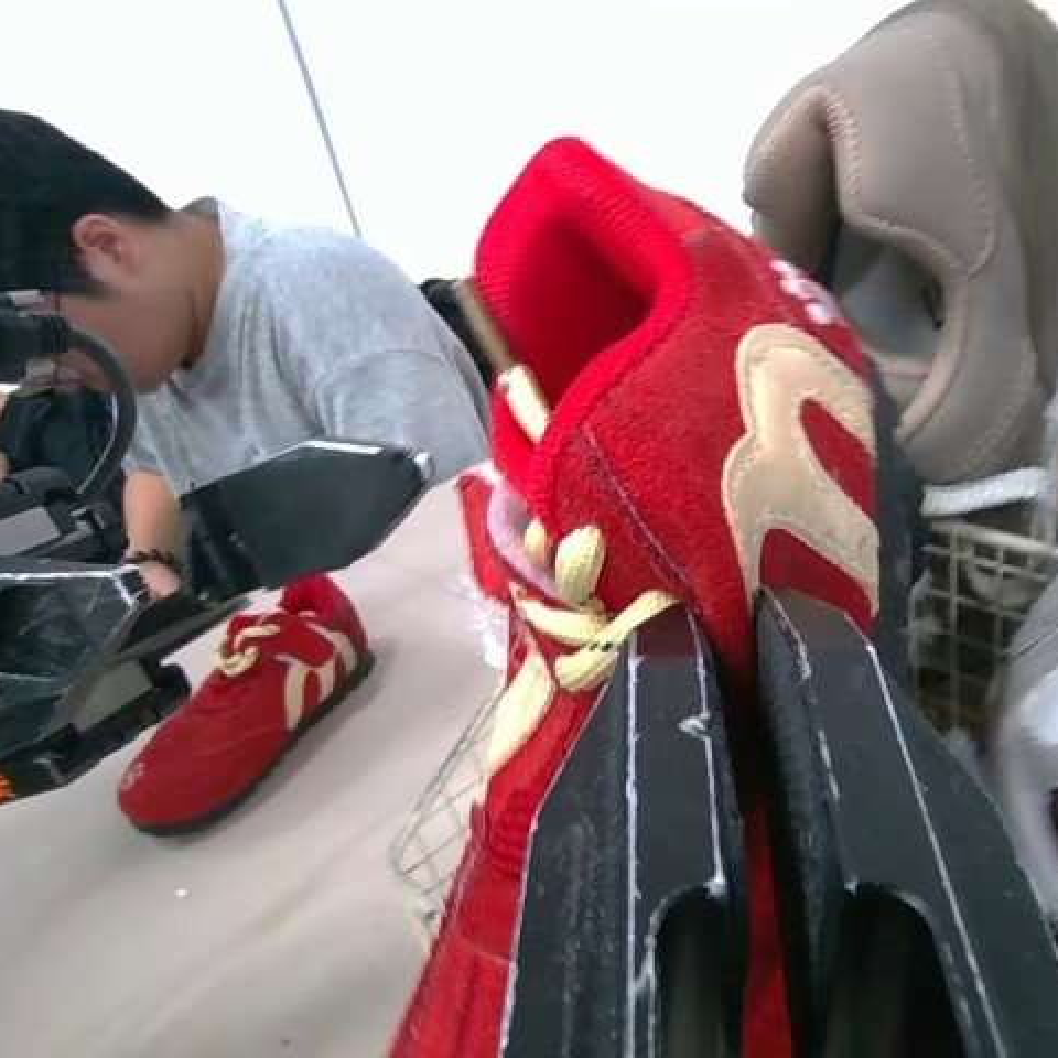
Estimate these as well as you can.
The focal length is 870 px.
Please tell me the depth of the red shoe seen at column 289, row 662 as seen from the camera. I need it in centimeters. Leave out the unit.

45.4

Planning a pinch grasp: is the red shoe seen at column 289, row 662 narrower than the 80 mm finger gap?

yes

